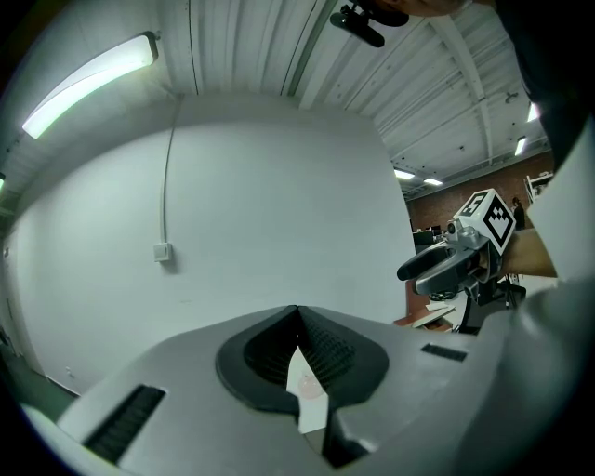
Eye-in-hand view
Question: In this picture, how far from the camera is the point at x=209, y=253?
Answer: Approx. 648 mm.

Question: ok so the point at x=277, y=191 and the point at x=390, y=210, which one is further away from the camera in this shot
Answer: The point at x=390, y=210.

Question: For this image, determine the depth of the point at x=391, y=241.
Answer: Approx. 1063 mm.

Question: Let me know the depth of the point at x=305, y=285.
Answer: Approx. 783 mm.

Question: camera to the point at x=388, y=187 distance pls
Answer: Approx. 1140 mm.

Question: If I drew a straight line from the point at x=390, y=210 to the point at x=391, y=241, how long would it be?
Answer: Approx. 279 mm.

